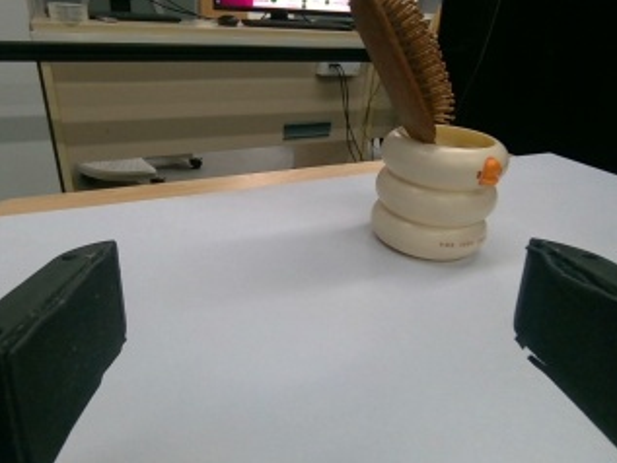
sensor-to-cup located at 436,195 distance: 34.7cm
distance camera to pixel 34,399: 6.0cm
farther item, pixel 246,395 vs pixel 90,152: pixel 90,152
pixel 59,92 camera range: 121.7cm
